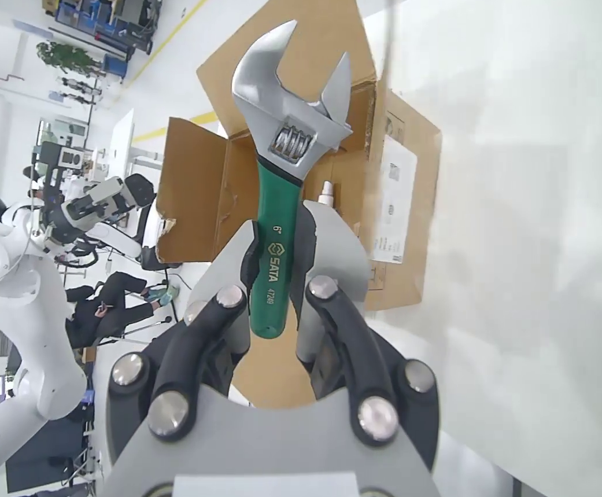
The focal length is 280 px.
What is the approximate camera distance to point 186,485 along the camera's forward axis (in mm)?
48

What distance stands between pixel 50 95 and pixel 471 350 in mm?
7568

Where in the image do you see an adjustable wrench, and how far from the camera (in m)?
(290,127), 0.105 m

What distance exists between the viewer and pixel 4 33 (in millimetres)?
3838

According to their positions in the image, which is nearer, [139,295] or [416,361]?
[416,361]

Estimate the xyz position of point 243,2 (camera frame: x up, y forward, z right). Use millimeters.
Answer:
(2046, 2030, -478)

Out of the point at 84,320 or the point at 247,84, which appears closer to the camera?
the point at 247,84

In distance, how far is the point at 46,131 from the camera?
15.760ft

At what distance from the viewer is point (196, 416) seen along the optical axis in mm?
59

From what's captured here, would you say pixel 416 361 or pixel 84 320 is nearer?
pixel 416 361

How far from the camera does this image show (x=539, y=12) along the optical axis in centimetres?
28.1

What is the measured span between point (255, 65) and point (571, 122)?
350 millimetres

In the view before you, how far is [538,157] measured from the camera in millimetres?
294

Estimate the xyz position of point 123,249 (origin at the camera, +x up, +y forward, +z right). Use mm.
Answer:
(-15, 2150, -1457)

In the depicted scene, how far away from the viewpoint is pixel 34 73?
442.3 centimetres

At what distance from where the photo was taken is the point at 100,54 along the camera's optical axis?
4273 millimetres

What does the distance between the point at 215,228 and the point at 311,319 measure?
41.7cm

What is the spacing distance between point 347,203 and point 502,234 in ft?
0.740
